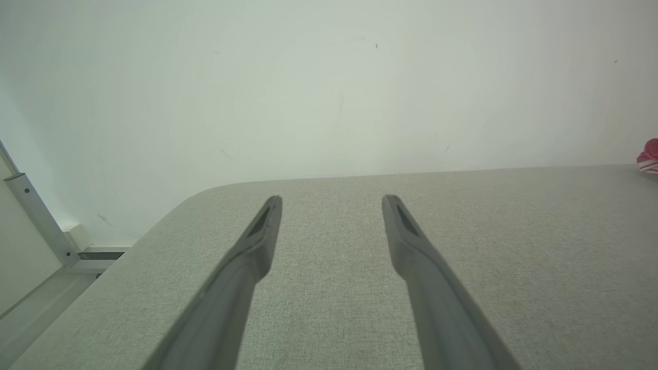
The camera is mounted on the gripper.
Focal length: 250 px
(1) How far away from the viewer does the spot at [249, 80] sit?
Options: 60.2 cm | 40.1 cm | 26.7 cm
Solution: 60.2 cm
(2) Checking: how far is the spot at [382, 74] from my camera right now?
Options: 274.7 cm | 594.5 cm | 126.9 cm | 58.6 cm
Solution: 58.6 cm
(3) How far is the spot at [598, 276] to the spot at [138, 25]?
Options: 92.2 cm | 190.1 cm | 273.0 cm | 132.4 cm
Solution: 92.2 cm
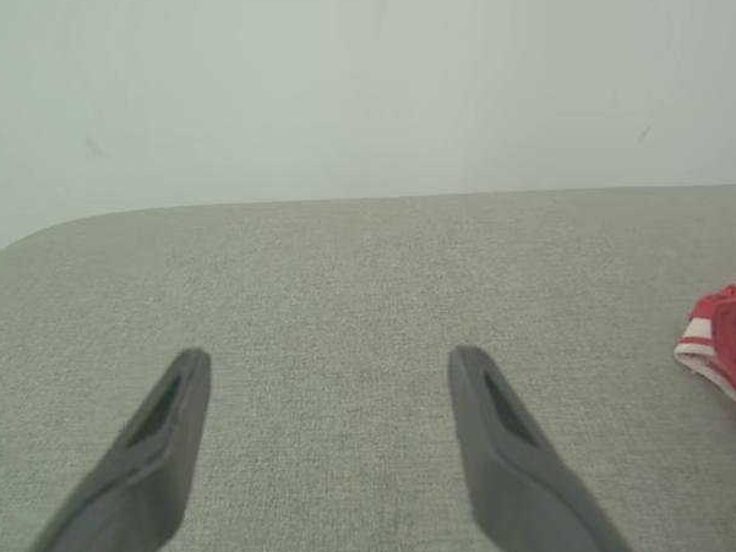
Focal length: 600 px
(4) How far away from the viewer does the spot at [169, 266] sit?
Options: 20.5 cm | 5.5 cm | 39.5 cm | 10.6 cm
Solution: 39.5 cm
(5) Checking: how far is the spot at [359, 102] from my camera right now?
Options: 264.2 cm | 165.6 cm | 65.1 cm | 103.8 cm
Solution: 65.1 cm
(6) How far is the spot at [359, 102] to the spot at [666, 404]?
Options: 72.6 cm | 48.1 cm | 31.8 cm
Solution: 48.1 cm
